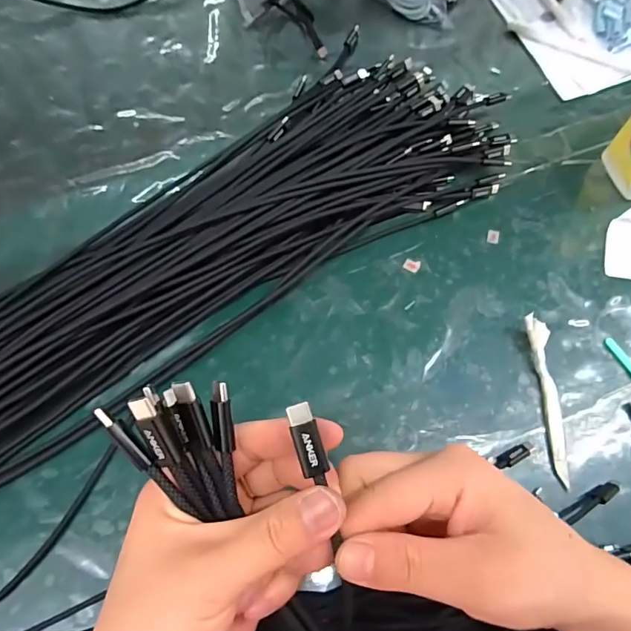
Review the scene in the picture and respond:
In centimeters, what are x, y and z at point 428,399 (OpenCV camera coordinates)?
(8.4, 6.3, 31.6)

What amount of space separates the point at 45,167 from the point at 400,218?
0.320 metres

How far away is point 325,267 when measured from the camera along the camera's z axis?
368 millimetres

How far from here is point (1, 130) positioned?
46.7 centimetres

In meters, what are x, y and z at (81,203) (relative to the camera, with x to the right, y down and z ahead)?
(-0.197, -0.093, 0.416)

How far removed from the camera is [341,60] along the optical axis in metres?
0.461

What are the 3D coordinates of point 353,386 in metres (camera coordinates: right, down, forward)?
(0.030, 0.054, 0.325)

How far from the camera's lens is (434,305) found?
345 mm

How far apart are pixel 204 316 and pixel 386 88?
26.0 cm

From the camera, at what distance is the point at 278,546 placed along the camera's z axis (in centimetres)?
14.3

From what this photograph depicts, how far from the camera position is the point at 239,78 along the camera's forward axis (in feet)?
1.513

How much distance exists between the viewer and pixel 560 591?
0.475 ft

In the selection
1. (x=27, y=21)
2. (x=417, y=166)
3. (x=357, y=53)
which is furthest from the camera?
(x=27, y=21)

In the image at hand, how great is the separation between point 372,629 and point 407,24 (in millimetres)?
544

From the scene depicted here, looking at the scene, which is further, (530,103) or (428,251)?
(530,103)

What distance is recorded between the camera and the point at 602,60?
0.433 meters

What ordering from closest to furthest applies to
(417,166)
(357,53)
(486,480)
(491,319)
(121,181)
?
(486,480) → (491,319) → (417,166) → (121,181) → (357,53)

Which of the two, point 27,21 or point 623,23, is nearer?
point 623,23

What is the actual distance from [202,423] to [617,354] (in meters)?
0.308

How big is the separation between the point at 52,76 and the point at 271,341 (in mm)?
353

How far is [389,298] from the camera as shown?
1.154ft

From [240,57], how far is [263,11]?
0.181 feet

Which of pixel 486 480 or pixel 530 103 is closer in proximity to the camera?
pixel 486 480
